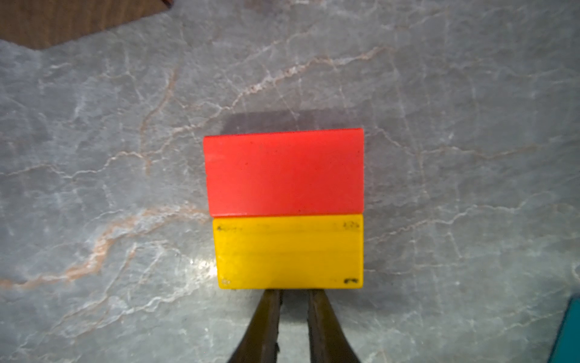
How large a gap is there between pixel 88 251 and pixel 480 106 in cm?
18.9

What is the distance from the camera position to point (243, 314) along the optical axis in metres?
0.10

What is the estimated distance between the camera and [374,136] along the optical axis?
0.286ft

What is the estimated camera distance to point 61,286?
10.3 centimetres

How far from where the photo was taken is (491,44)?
0.266 ft

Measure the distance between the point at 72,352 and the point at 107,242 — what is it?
64 millimetres

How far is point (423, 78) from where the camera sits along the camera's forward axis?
8.4 cm

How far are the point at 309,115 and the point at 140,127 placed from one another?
76 millimetres

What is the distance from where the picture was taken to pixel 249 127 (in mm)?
89

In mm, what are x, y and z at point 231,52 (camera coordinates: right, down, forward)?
(-25, -49, 86)

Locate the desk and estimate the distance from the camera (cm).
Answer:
[93,157], 9.4 cm

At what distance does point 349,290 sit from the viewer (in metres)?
0.10

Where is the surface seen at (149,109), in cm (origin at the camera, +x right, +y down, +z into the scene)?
(-6.3, -2.9, 9.0)

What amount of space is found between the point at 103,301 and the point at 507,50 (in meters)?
0.21

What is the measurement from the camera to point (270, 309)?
0.244ft
